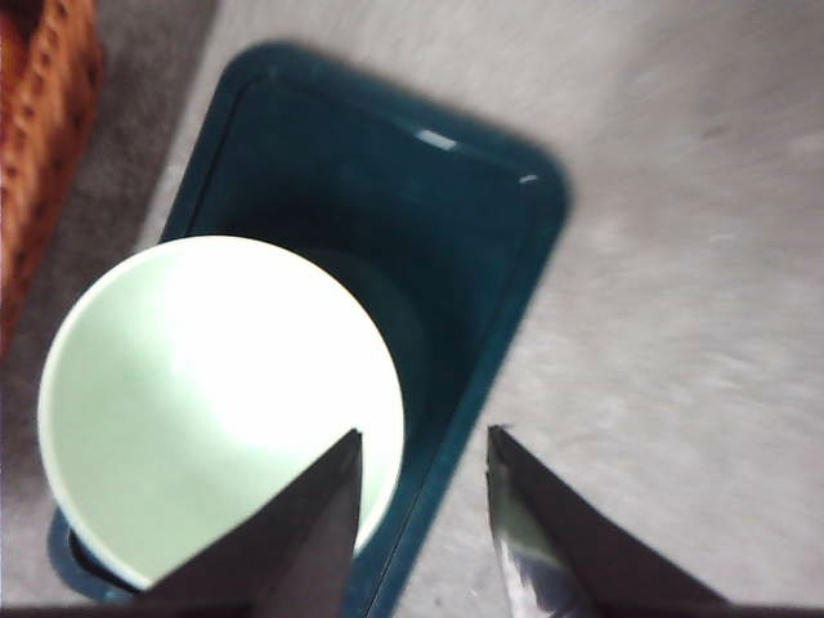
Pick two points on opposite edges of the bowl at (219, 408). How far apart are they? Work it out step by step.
Real span ≈ 13.0 cm
Opposite edges: (39, 438), (396, 371)
Span in the image = √((396 - 39)² + (438 - 371)²) = 363 px
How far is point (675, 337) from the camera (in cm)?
25.3
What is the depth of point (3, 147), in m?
0.203
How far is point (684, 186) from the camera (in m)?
0.249
